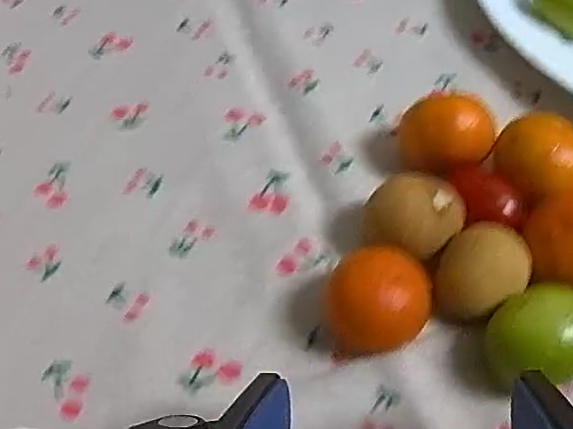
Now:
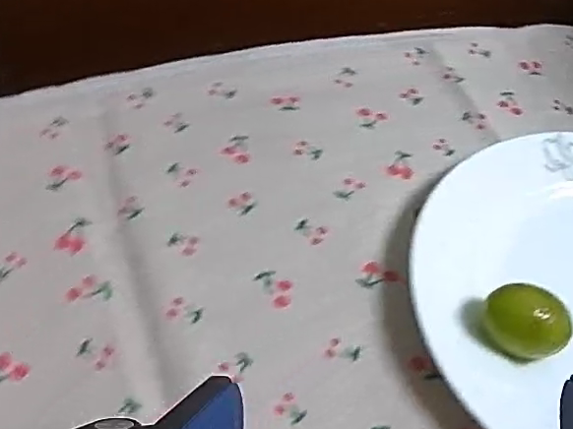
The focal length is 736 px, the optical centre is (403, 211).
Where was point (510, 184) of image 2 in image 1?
out of view
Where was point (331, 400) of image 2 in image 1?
[405, 58]
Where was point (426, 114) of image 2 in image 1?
out of view
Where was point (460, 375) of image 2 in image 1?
[517, 34]
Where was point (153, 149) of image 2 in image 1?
out of view
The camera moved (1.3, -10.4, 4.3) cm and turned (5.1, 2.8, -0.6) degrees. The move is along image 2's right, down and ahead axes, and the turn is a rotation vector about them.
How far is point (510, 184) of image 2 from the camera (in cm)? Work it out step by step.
In image 1: out of view, so can't triangulate
Depth by eye ≈ 33.8 cm
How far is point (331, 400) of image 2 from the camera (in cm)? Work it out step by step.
In image 1: (405, 58)
Lens distortion: small
Corrected for the turn = (405, 58) rotated by (-5.1, -2.8, 0.6) degrees = (370, 125)
Parallax in y = 125 - 400 = -275 px
Pixels from centre = 125 - 211 = -86 px
Depth = (focal length × move down - pixels from centre × move ahead) / parallax = (736 × (-10.4) - (-86) × 4.3) / (-275) = (-7654.4 - (-369.8)) / (-275) = -7284.6 / (-275) = 26.5 cm
